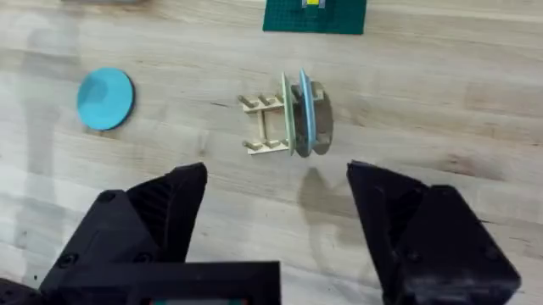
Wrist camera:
Say the depth of the surface at <267, 45>. Give it in mm. Return JSON.
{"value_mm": 508}
Next, the distance between the surface at <267, 45> and the surface at <42, 230>. Give it in mm. Return JSON.
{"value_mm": 520}
If I'm looking through this camera, how far away is the surface at <306, 71> (mm)? Return JSON.
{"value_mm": 489}
Let me know the depth of the surface at <404, 20>. Give it in mm. Return JSON.
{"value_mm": 466}
In this picture, how far from the camera is the surface at <410, 100> (mm)? Return JSON.
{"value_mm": 452}
In this picture, how far from the camera is the surface at <284, 82> (mm)? Return JSON.
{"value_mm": 376}
Between the surface at <42, 230> and the surface at <271, 176>, which is nearer the lens? Return JSON.
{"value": "surface at <271, 176>"}
